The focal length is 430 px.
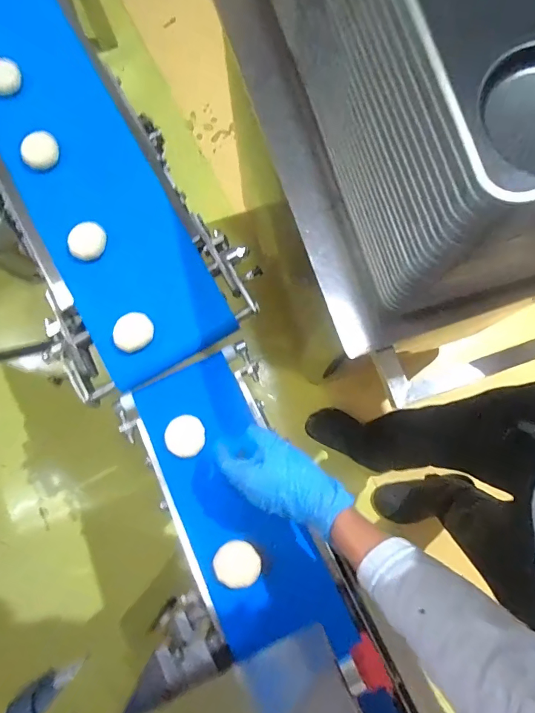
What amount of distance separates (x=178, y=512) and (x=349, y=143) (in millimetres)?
488

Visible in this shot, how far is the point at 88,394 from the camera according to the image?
2.055 feet

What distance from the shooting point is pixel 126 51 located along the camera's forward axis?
4.993ft

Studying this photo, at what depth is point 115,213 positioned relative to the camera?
667 millimetres

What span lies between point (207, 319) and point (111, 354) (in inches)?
5.84

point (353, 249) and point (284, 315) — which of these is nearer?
point (353, 249)

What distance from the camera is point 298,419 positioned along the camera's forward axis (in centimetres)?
128.7

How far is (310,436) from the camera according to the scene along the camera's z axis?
4.041 ft

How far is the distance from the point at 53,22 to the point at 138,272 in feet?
1.399

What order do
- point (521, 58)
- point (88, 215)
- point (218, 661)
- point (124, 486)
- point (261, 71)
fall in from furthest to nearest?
point (124, 486) > point (88, 215) > point (261, 71) > point (218, 661) > point (521, 58)

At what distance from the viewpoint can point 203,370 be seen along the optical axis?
63.4 centimetres

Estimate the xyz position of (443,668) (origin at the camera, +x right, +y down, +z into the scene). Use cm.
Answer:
(12.9, 22.9, 31.6)

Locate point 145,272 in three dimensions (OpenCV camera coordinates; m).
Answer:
(-0.186, -0.128, 0.657)

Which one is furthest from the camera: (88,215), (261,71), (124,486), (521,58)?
(124,486)

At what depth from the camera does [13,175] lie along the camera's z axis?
0.683m

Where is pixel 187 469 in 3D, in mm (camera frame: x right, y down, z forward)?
(-110, 156, 592)

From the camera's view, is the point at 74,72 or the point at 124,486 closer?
the point at 74,72

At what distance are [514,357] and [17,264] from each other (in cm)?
92.6

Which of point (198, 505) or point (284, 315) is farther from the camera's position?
point (284, 315)

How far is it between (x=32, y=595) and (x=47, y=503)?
245mm

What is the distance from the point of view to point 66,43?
2.261 feet

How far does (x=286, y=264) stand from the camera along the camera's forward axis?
4.019ft

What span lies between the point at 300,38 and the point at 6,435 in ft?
4.449
